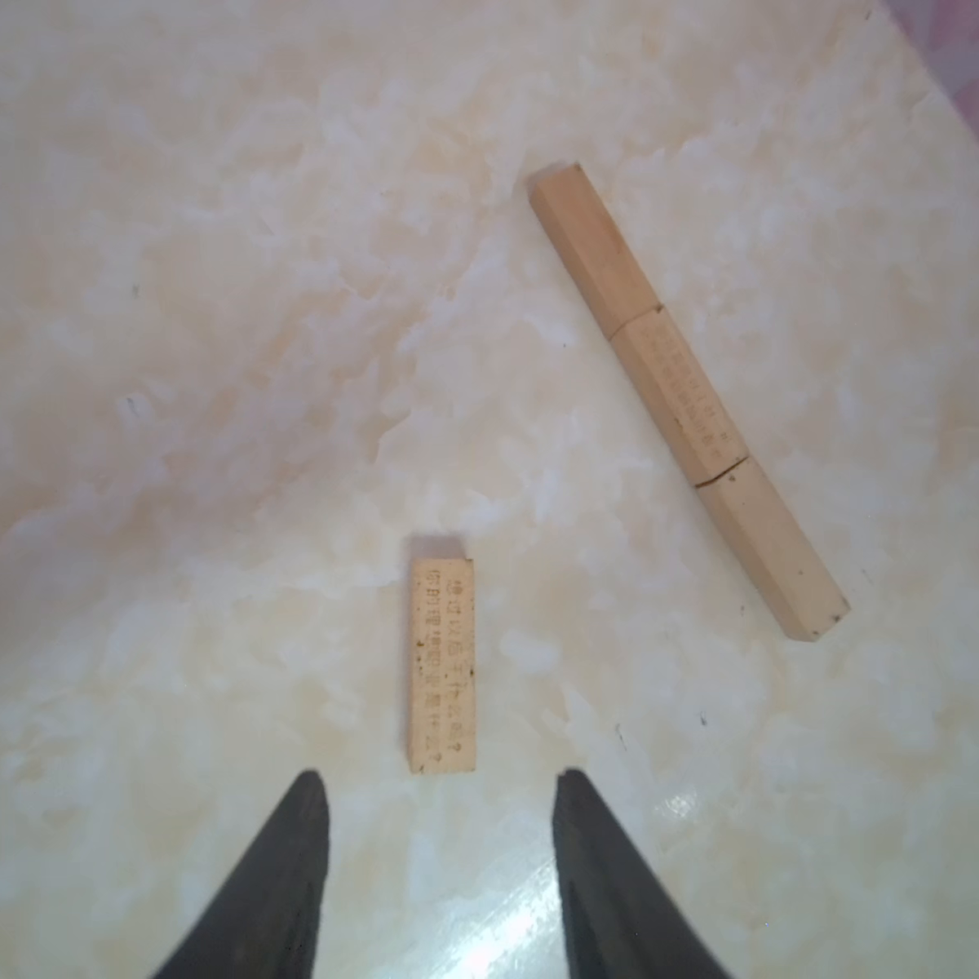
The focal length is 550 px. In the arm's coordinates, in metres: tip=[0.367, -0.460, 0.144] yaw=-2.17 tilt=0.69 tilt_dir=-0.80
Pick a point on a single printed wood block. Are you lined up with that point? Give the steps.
Single printed wood block: pixel (443, 665)
Going straight down, the gripper lands at: (390, 690)
Gap right in the image ≈ 0.020 m
Gap up in the image ≈ 0.010 m
Image right, in the arm's axes = (cos(yaw), sin(yaw)) = (cos(-2.17), sin(-2.17)) = (-0.564, -0.826)
Image up, in the arm's axes = (-sin(yaw), cos(yaw)) = (0.826, -0.564)
Move = gap right × image right + gap up × image up = 0.020 × (-0.564, -0.826) + 0.010 × (0.826, -0.564) = (-0.003, -0.022) m
Goal = tip + move = (0.367, -0.460) + (-0.003, -0.022) = (0.364, -0.482) m
Length of the move = √((-0.003)² + (-0.022)²) = 0.022 m
Lined up (within 0.02 m)? 0.022 ≥ 0.02, so no
